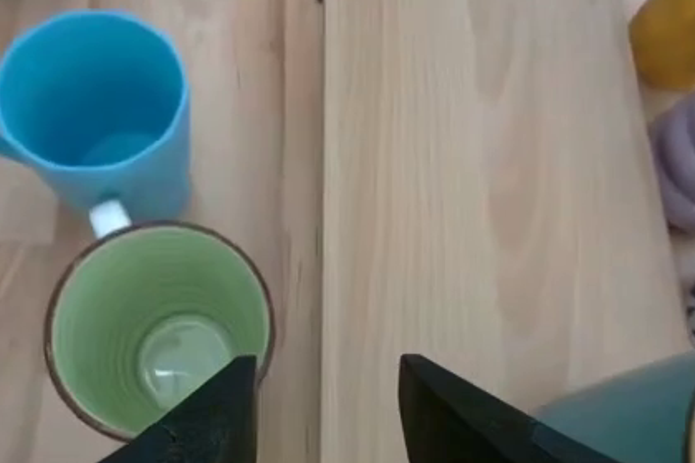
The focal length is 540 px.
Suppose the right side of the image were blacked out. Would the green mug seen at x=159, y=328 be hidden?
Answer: no
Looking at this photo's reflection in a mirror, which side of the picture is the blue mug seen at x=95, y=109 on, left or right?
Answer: right
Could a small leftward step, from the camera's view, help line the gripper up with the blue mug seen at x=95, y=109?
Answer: yes
